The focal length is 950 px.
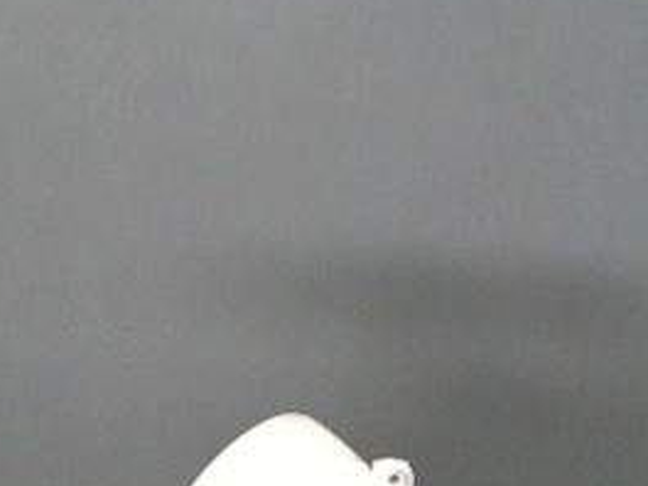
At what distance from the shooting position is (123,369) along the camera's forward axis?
0.442 meters

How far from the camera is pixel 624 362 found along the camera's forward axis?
441 millimetres

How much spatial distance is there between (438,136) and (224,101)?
93 millimetres

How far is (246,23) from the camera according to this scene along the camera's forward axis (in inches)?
16.14

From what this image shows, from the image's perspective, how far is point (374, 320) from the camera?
436 mm

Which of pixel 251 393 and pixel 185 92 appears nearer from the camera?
pixel 185 92

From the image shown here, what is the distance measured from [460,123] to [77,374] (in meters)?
0.209

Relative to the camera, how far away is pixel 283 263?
16.98 inches

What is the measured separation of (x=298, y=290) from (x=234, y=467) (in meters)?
0.277

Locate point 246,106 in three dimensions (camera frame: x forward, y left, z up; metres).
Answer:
(0.417, 0.033, 0.058)

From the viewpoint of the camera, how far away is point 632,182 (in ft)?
1.389

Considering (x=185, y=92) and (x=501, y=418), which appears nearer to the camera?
(x=185, y=92)

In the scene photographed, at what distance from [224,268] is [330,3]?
12.3 cm

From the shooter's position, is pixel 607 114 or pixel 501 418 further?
pixel 501 418

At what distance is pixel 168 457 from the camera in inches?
17.75

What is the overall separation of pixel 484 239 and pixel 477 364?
0.195 ft

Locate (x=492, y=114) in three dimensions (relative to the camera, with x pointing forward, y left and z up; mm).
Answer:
(417, -72, 55)

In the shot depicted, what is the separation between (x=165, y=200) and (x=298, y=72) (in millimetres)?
81

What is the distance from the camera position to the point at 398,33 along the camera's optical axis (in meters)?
0.410

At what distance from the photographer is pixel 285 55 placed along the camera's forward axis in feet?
1.353

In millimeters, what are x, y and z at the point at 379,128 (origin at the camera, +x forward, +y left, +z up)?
(419, -24, 49)
